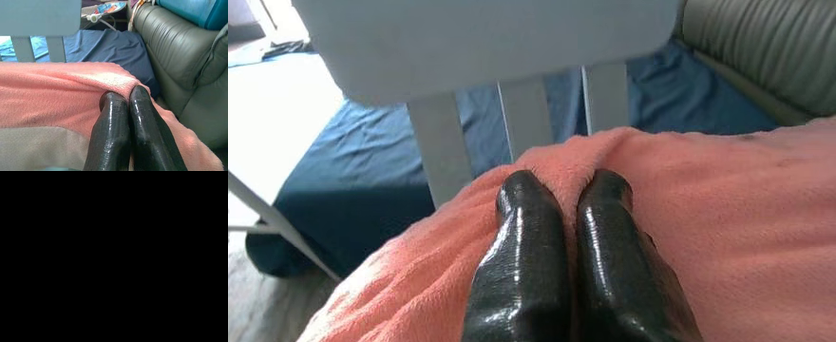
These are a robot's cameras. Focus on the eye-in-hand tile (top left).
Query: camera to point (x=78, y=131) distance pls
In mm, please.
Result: 101
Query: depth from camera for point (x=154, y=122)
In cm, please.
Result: 6.1
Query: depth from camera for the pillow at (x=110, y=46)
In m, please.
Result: 0.924
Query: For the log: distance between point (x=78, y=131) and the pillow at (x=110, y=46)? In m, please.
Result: 0.866
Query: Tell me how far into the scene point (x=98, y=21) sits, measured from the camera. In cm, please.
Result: 125.0
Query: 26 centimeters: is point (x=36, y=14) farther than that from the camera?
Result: yes
